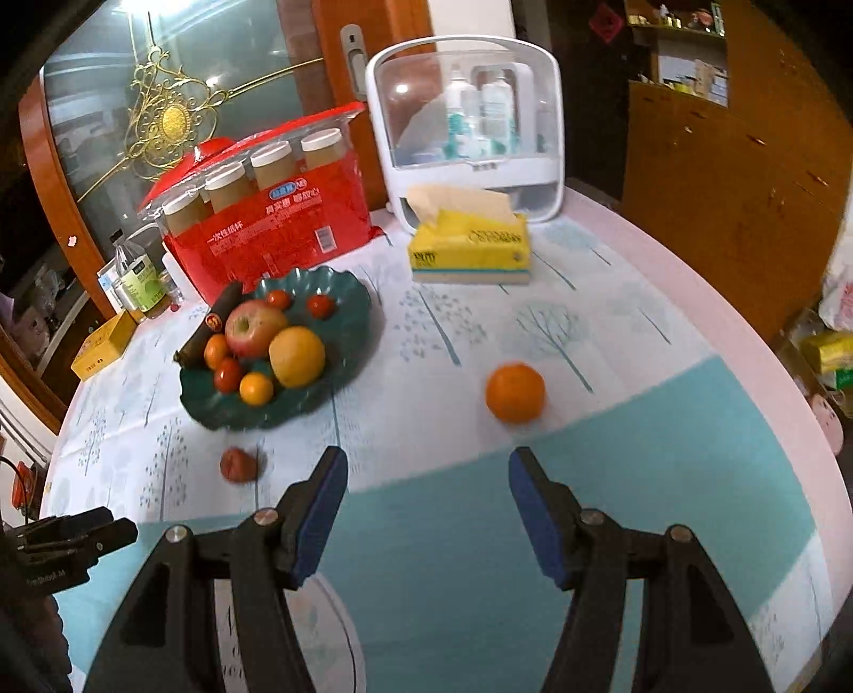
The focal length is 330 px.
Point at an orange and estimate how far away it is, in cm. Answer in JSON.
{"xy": [514, 393], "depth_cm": 21.9}
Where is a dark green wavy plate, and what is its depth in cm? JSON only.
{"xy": [352, 319], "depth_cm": 32.7}
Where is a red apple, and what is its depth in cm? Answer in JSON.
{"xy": [255, 325], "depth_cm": 27.9}
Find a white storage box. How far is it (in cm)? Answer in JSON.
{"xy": [469, 134], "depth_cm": 35.1}
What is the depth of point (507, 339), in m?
0.30
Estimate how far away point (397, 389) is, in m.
0.28
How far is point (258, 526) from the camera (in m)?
0.07
